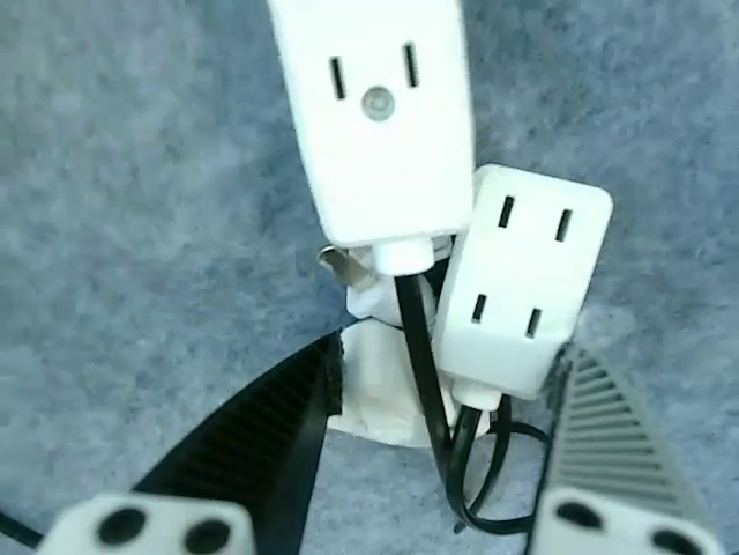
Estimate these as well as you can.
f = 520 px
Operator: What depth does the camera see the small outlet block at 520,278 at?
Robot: 11.7 centimeters
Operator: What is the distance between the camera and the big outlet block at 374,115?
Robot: 8.6 centimeters
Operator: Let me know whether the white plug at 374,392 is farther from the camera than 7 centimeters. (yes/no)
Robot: yes
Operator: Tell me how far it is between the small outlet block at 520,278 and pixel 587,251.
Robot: 1.5 centimeters
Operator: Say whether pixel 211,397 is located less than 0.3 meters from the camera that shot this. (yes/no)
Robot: yes
